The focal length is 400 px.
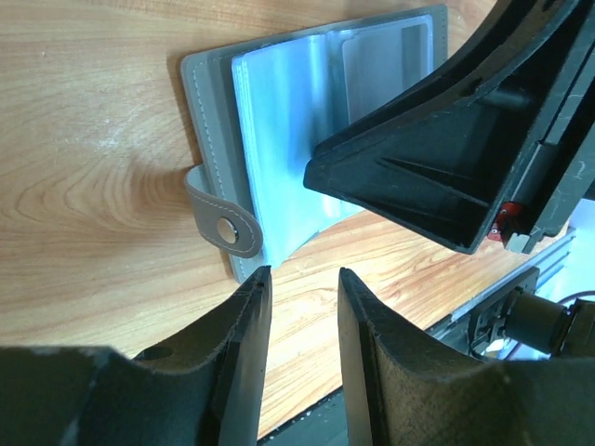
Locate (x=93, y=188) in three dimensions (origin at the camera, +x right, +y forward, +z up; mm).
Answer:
(-71, 141, 12)

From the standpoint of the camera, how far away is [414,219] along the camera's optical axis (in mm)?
175

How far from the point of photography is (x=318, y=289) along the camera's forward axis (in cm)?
24.3

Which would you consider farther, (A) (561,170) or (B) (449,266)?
(B) (449,266)

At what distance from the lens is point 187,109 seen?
0.156m

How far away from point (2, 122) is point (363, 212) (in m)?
0.187

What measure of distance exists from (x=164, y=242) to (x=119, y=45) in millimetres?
73

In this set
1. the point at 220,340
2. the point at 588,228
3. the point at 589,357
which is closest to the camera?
the point at 220,340

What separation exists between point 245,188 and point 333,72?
0.224 feet

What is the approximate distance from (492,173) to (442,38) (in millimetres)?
126

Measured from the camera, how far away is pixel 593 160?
0.130 metres

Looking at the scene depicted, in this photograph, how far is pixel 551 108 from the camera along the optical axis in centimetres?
12.7

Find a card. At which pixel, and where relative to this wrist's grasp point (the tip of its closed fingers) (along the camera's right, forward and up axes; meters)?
(380, 75), offset (0.041, 0.060, 0.096)

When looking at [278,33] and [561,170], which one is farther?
[278,33]

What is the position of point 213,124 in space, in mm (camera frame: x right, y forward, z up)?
(-33, 158, 38)

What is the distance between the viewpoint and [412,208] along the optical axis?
17.8 cm

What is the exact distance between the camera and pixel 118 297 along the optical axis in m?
0.158

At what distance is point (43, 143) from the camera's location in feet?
0.418
